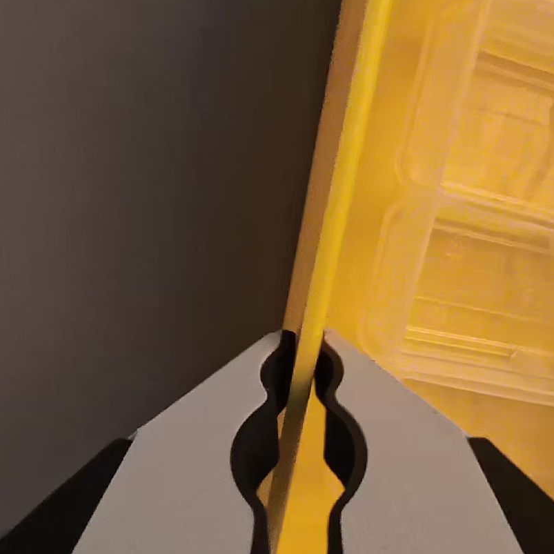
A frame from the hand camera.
pixel [214, 230] camera range: 8 inches
pixel [187, 296] distance from viewpoint: 9 inches
pixel [337, 45] z distance from camera: 7 inches
pixel [381, 509] distance from viewpoint: 3 inches
